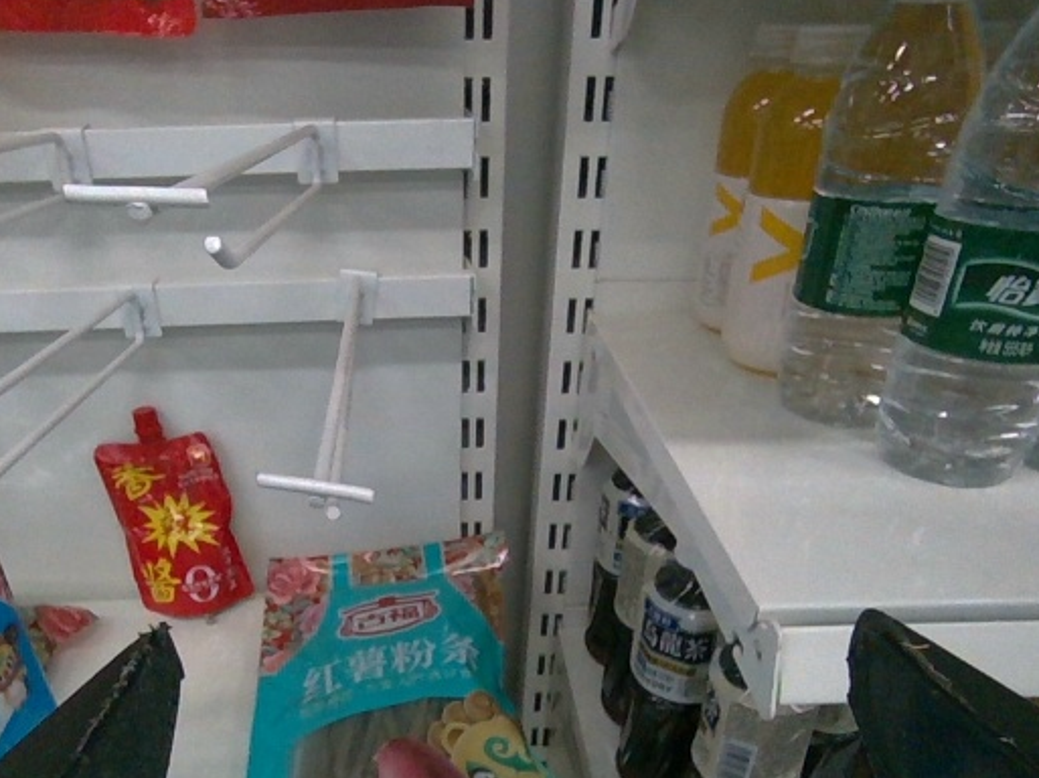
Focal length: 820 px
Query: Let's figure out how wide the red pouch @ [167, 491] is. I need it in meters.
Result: 0.085
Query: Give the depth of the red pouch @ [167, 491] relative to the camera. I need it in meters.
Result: 0.627
